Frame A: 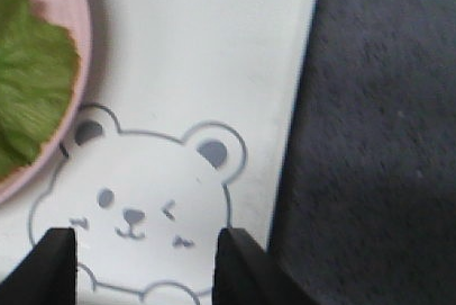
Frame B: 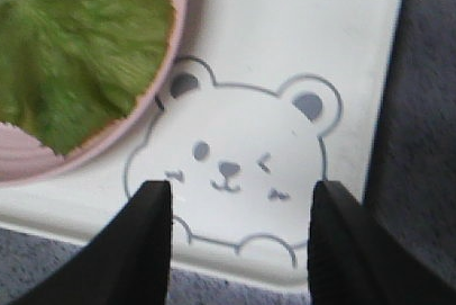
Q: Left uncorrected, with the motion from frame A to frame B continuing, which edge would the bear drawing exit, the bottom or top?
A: Top
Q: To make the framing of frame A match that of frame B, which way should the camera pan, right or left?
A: Left
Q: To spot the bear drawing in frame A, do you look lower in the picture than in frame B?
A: Yes
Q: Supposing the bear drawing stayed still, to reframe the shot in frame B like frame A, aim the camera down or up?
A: Up
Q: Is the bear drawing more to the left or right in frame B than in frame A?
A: Right
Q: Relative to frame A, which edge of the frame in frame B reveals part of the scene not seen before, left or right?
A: Left
